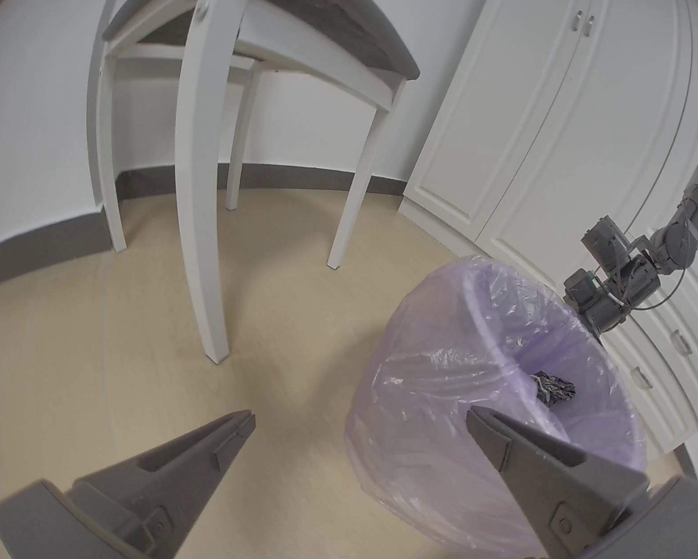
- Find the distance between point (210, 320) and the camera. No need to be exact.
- 23 cm
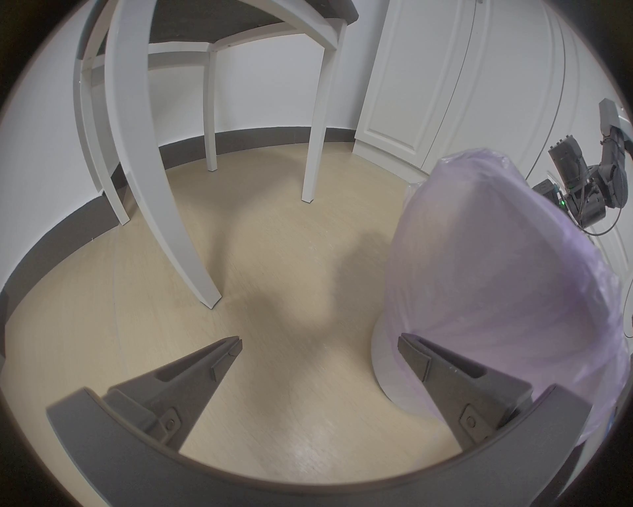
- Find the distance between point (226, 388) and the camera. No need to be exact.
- 16 cm
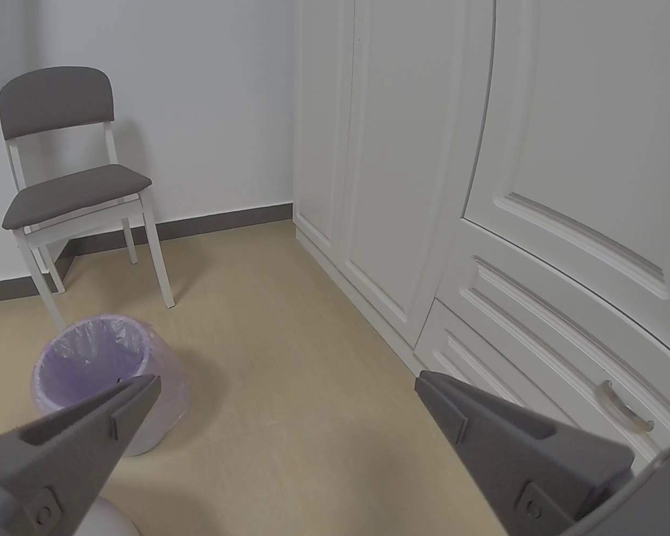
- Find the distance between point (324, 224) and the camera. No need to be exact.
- 98 cm
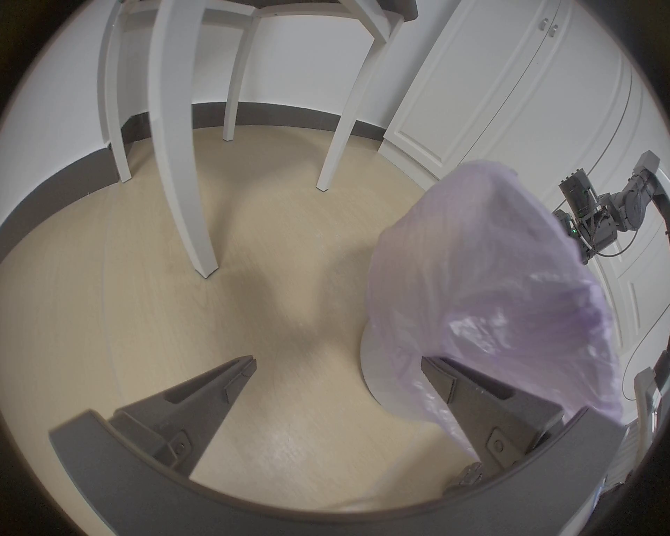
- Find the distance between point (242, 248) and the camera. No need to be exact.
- 26 cm
